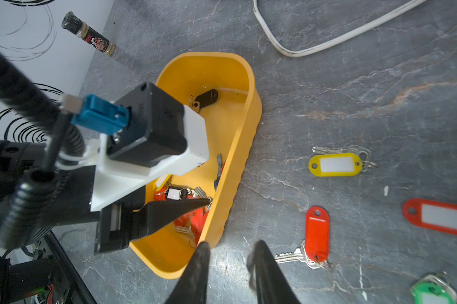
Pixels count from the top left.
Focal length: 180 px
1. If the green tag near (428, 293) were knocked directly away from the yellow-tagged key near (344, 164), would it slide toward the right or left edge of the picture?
right
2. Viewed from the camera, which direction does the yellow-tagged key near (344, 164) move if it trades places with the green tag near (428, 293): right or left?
right
